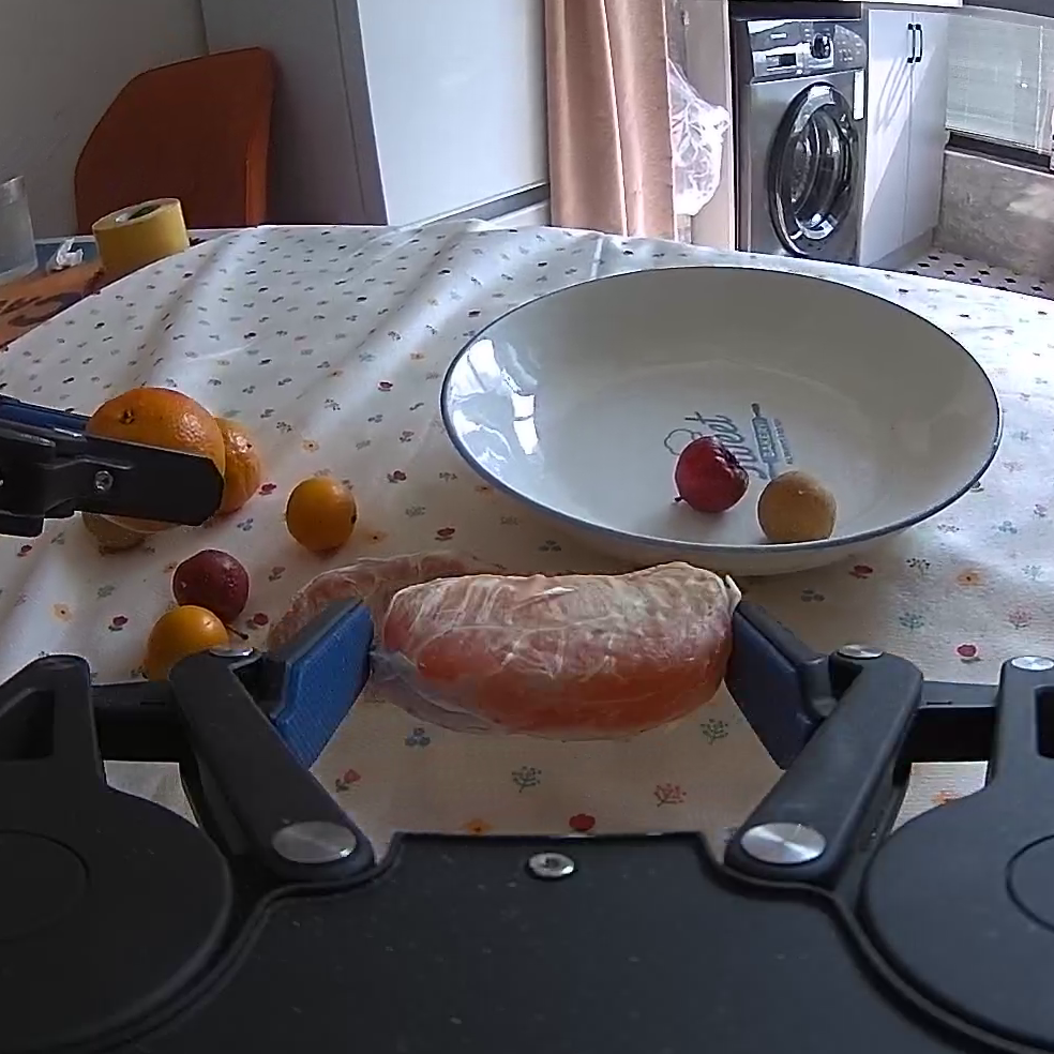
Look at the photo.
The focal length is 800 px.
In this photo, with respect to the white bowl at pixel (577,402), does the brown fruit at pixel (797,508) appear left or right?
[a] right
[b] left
[a] right
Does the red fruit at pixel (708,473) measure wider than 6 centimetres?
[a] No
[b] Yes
[a] No
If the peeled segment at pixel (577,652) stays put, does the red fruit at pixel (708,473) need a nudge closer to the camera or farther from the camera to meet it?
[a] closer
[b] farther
[a] closer
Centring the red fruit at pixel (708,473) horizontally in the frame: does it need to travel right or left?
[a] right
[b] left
[b] left
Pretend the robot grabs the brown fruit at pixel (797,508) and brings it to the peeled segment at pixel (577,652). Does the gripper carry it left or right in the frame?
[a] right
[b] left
[b] left
